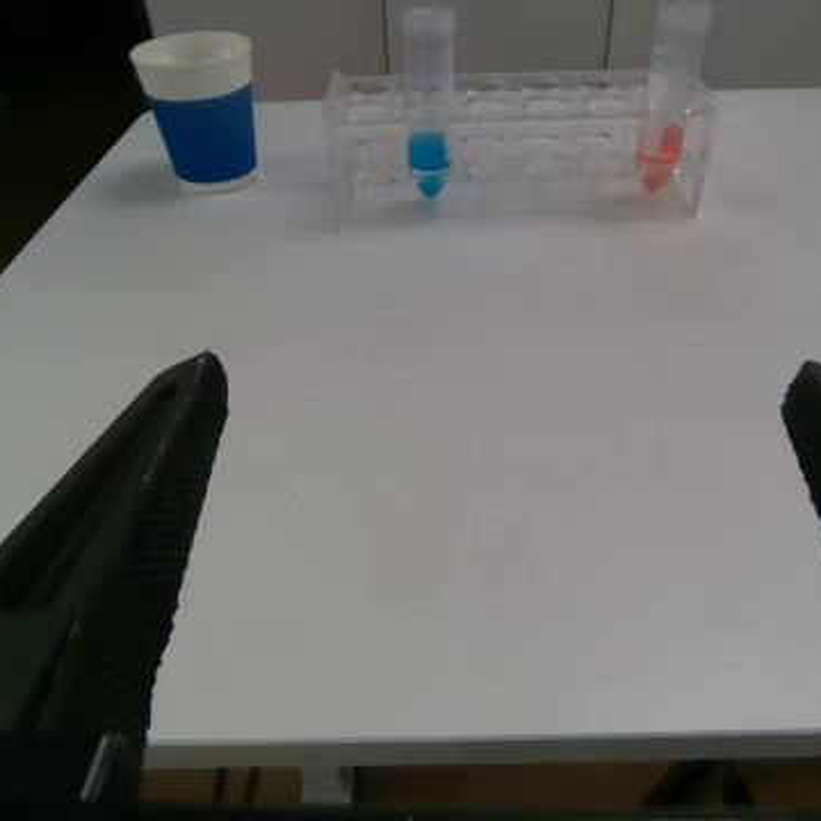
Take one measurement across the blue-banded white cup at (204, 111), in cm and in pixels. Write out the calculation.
Real size: about 6.3 cm
Edge pixels: (157, 115), (252, 109)
Size in the image = sqrt((252 - 157)^2 + (115 - 109)^2) = 95 px
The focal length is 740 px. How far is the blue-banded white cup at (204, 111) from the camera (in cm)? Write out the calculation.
Depth = focal length * real size / size in the image = 740 * 6.3 / 95 = 49.1 cm
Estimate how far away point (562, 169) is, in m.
0.468
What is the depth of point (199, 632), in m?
0.257
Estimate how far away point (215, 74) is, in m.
0.469
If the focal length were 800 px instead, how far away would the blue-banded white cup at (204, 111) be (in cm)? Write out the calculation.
Depth = focal length * real size / size in the image = 800 * 6.3 / 95 = 53.1 cm
